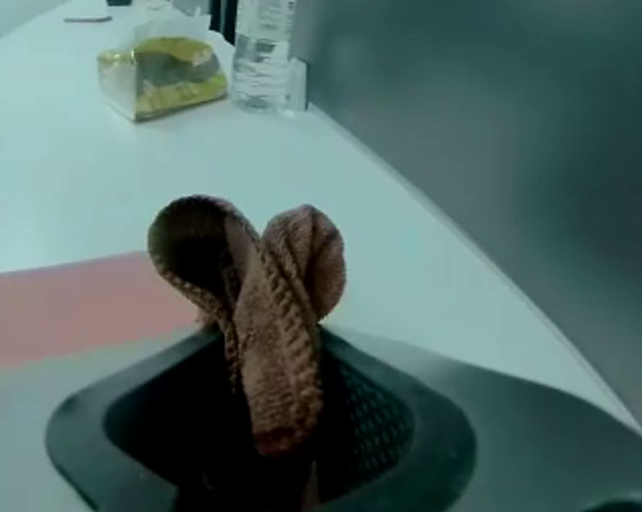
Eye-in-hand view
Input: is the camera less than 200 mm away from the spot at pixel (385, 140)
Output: no
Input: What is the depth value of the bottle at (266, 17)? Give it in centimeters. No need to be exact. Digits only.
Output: 23
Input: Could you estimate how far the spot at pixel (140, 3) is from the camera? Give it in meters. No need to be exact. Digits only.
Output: 0.93
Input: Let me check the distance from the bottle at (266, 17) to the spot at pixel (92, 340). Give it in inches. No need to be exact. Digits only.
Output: 12
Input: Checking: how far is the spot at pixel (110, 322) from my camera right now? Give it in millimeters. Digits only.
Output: 131
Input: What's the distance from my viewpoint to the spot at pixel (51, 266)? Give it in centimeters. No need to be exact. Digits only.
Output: 14
